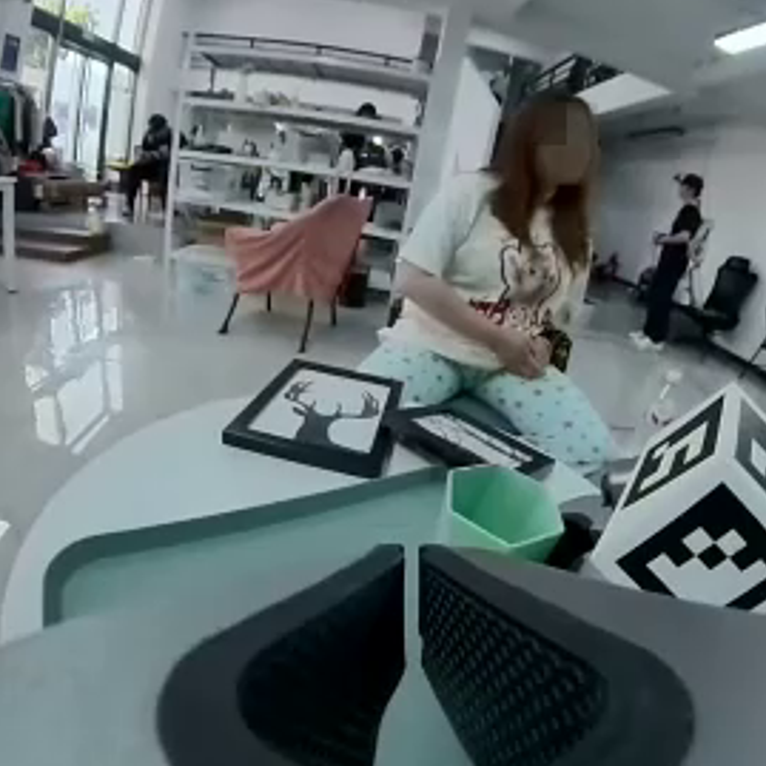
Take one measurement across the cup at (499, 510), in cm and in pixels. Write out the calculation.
True size ≈ 6.8 cm
Edges: (446, 501), (561, 521)
Apparent size = √((561 - 446)² + (521 - 501)²) = 117 px
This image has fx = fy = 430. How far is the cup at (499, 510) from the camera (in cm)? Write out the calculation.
Depth = focal length · true size / apparent size = 430 · 6.8 / 117 = 25.0 cm
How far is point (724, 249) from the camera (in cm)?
412.4
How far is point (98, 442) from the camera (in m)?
1.286
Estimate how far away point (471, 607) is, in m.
0.082
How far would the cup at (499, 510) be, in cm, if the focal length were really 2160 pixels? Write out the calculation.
Depth = focal length · true size / apparent size = 2160 · 6.8 / 117 = 125.5 cm
